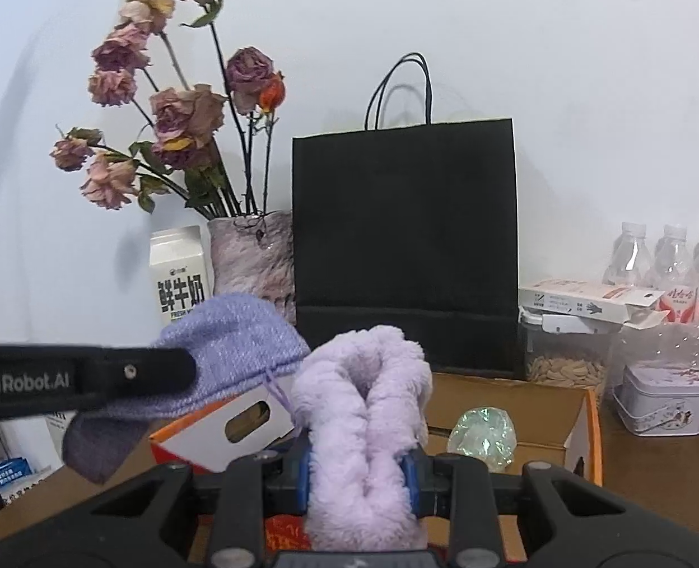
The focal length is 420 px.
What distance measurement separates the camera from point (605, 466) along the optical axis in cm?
31.7

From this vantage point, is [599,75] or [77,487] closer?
[77,487]

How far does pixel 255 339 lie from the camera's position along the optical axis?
0.204m

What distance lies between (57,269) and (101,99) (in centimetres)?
56.1

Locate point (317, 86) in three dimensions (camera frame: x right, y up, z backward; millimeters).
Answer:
(-47, 288, -555)

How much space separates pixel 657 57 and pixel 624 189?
208 millimetres

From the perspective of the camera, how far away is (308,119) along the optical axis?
0.567 m

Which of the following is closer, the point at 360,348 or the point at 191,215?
the point at 360,348

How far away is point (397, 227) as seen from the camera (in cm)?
43.9

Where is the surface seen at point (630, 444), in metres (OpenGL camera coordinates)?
(0.300, -0.160, -0.343)

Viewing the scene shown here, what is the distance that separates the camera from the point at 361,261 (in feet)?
1.511

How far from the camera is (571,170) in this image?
0.464 m

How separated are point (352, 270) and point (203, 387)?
29.8 centimetres

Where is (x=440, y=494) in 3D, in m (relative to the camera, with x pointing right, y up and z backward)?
(0.022, -0.050, -0.089)

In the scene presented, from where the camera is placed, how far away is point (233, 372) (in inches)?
7.60

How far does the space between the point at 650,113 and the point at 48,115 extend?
1.184 metres

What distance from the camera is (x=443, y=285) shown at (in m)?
0.429

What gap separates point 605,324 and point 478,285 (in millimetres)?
142

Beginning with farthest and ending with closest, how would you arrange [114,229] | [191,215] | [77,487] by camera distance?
1. [114,229]
2. [191,215]
3. [77,487]

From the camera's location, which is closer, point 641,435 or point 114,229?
point 641,435

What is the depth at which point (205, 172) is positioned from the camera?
45.8cm

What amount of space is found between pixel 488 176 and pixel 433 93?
0.623 ft

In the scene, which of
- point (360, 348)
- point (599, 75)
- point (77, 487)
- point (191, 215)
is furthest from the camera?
point (191, 215)
